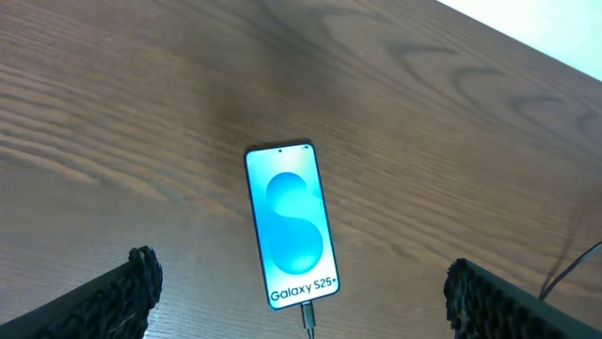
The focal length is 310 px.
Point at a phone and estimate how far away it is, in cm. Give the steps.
Pixel: (297, 259)
Endpoints: (277, 143), (305, 300)
Size in pixels = sqrt((305 - 277)^2 + (300 - 143)^2) = 159 px
Real size ≈ 16.0 cm
Depth = focal length * real size / size in pixels = 310 * 16.0 / 159 = 31.2 cm
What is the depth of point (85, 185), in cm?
26.8
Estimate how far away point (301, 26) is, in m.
0.35
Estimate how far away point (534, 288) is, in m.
0.40
